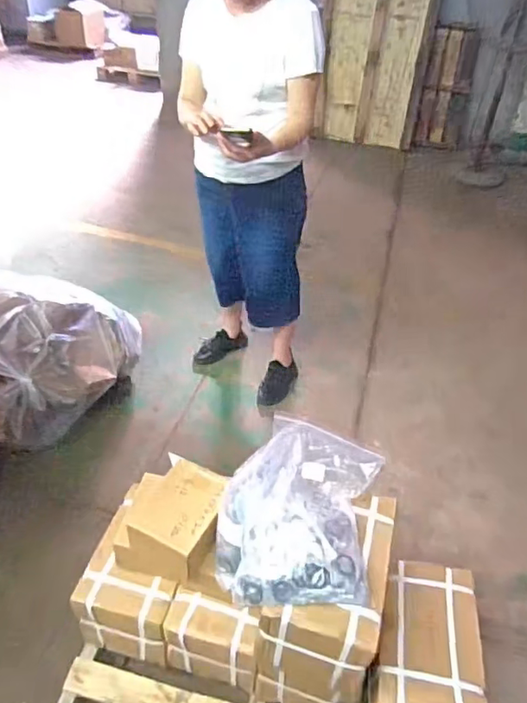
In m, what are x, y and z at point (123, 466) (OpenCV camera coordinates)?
(-0.473, 0.388, 1.841)

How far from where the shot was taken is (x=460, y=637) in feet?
3.65

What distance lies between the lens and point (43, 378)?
1693 mm

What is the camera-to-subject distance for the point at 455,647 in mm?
1102

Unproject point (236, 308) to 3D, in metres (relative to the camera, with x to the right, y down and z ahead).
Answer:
(-0.111, -0.174, 2.222)

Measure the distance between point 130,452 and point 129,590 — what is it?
0.74 meters

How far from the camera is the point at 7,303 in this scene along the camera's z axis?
1.67 m

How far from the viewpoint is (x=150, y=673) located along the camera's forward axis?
1236 mm

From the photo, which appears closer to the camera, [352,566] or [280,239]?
[352,566]

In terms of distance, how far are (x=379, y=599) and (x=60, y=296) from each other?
5.123ft

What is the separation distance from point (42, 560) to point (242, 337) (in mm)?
1055

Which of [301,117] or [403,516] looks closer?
[301,117]

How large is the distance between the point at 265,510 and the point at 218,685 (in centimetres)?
48.9

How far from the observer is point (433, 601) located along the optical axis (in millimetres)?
1157

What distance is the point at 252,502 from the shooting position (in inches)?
40.14

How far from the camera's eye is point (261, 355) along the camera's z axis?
2144 mm

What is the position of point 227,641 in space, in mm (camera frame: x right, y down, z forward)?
(-73, 589, 1111)

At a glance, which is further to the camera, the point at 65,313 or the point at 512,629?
the point at 65,313

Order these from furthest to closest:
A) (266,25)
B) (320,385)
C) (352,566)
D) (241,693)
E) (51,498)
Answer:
1. (320,385)
2. (51,498)
3. (266,25)
4. (241,693)
5. (352,566)

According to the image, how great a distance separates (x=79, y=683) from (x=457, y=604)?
2.702 feet

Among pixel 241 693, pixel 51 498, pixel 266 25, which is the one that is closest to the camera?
pixel 241 693

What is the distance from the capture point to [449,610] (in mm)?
1151

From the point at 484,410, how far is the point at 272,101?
5.428ft
